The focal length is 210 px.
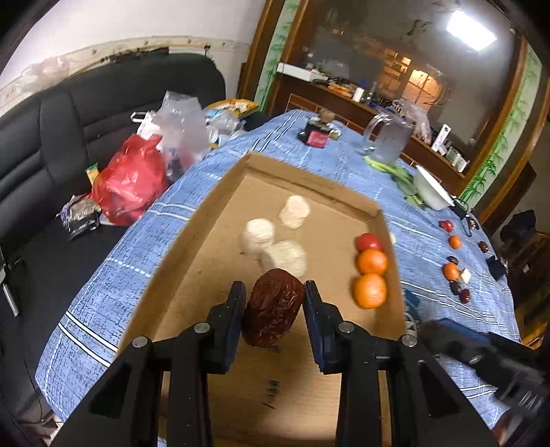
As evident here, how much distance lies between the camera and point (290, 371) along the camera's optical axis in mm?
137

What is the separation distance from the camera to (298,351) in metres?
0.150

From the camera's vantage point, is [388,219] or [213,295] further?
[388,219]

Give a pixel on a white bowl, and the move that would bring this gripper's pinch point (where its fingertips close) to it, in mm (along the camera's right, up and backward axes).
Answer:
(431,189), offset (381, 138, -270)

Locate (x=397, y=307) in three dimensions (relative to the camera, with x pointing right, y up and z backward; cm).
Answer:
(12.3, -7.5, -17.4)

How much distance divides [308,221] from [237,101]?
1.221m

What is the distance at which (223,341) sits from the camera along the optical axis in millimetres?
72

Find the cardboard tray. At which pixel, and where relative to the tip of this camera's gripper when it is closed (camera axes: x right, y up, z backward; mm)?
[212,241], offset (-59, 26, -69)

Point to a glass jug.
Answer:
(388, 140)

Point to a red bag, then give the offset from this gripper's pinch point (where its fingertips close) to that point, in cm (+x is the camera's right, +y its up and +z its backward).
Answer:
(130, 179), offset (-38.2, 17.5, -32.6)

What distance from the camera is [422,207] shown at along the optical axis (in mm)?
417

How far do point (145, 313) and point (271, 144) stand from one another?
328 millimetres

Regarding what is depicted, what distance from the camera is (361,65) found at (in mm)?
874

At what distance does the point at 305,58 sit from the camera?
3.319ft

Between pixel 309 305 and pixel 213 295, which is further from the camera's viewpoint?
pixel 213 295

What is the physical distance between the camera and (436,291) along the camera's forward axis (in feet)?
0.815

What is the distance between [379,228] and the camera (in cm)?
26.4

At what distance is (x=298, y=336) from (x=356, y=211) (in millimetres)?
200

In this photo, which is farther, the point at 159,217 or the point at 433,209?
the point at 433,209

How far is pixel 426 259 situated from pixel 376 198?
0.479 ft

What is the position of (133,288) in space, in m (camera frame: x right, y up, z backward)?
(-0.113, -0.045, -0.138)

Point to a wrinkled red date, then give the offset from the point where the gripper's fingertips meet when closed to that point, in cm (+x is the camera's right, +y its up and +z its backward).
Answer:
[273, 307], offset (0.0, -0.3, 3.0)

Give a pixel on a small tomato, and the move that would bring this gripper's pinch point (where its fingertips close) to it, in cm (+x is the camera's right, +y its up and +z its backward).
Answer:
[368,241], offset (11.3, 2.4, -10.5)
